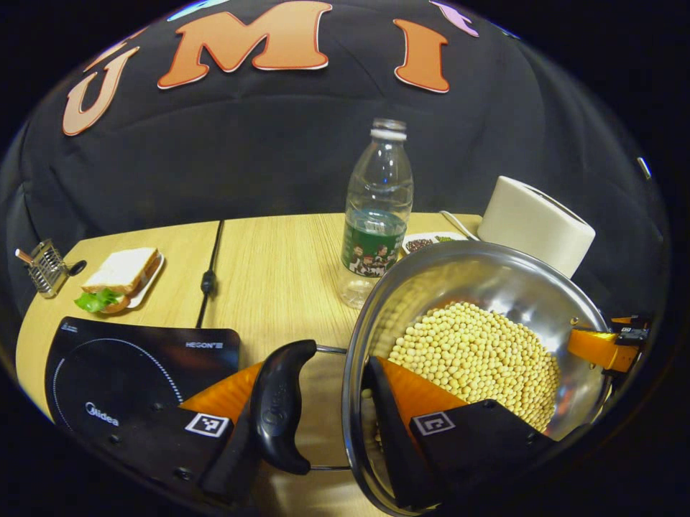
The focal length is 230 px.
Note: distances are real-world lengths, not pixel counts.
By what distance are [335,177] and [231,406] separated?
456 millimetres

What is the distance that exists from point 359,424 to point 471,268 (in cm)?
19.0

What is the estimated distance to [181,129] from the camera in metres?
0.280

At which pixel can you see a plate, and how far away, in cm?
(144, 290), 22.6 cm

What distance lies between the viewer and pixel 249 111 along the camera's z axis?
302 mm

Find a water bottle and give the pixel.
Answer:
(377, 215)

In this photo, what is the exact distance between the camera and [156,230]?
0.380 meters

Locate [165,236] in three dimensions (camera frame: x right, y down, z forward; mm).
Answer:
(-372, -54, 365)

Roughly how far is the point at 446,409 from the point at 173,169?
552mm

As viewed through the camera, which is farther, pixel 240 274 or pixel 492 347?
pixel 240 274

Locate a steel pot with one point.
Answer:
(505, 287)

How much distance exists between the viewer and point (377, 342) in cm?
15.8

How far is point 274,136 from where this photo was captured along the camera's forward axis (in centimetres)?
35.2

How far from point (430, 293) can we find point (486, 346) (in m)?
0.086

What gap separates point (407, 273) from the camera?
6.67 inches

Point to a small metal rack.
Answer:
(47, 267)

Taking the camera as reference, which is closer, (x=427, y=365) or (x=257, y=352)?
(x=427, y=365)

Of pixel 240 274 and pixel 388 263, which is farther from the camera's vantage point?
pixel 240 274

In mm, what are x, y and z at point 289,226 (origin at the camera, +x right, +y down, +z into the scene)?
(-111, -73, 441)

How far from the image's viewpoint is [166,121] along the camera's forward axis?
0.832ft

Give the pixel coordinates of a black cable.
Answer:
[209, 276]

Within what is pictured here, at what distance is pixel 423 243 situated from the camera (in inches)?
15.06

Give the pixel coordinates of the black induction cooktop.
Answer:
(124,373)
